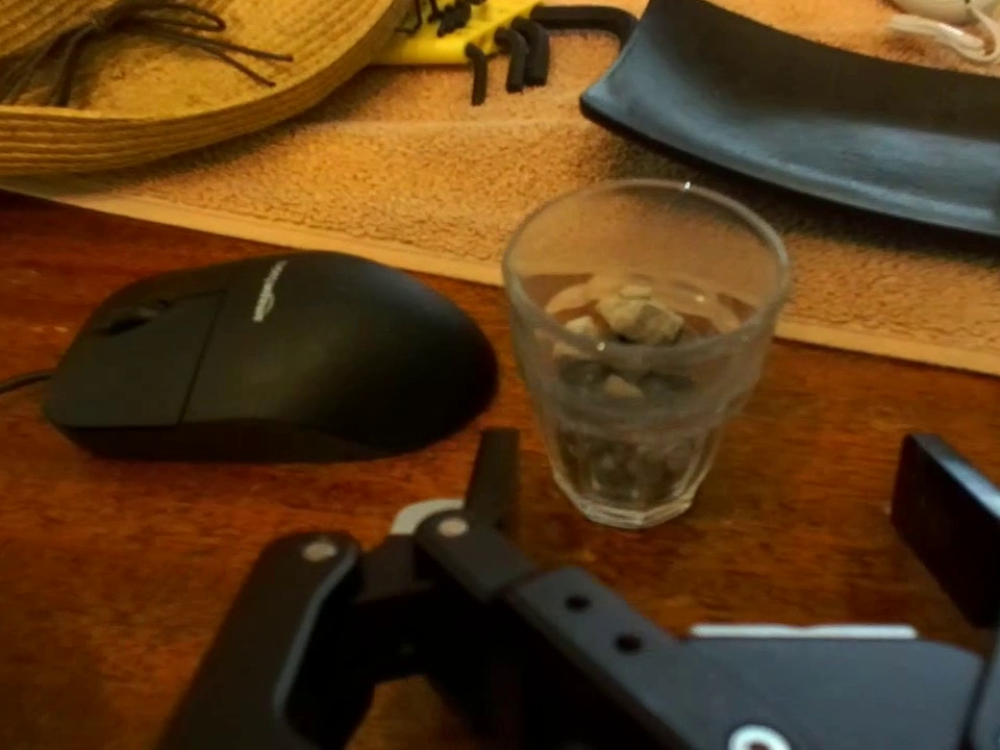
Question: Reading the picture as a north-up map, is the straw hat further south than the black mouse?
Answer: no

Question: Which way would a fan aimed from the black mouse at the straw hat push the air, left or right as seen by the camera?
Answer: left

Question: Excluding the object nearer the right edge of the view, which one remains, the black mouse or the straw hat?
Answer: the straw hat

Question: Reading the photo as a north-up map, which of the straw hat or the black mouse would you reach first when walking in from its northern edge?
Answer: the straw hat

